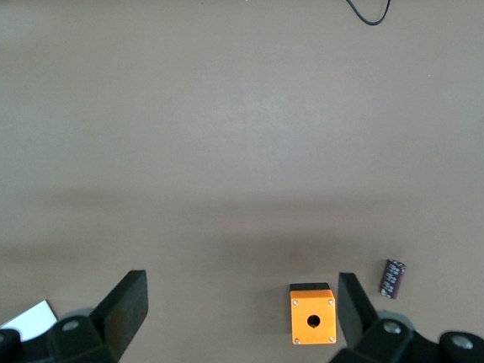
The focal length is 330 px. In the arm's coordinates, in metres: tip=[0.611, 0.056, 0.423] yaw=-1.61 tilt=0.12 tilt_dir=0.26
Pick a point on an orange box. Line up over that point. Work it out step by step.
Orange box: at (312, 299)
Where the gripper would land: (267, 194)
Error right in the image ~ 0.074 m
Error up in the image ~ -0.170 m
Image right, in the arm's axes = (cos(yaw), sin(yaw)) = (cos(-1.61), sin(-1.61)) = (-0.039, -0.999)
Image up, in the arm's axes = (-sin(yaw), cos(yaw)) = (0.999, -0.039)
Move = error right * image right + error up * image up = 0.074 * (-0.039, -0.999) + (-0.170) * (0.999, -0.039) = (-0.173, -0.067) m
Goal = tip + move = (0.611, 0.056) + (-0.173, -0.067) = (0.438, -0.011) m
Length of the move = sqrt((-0.173)**2 + (-0.067)**2) = 0.186 m
Lined up already (within 0.02 m)? 0.186 >= 0.02, so no
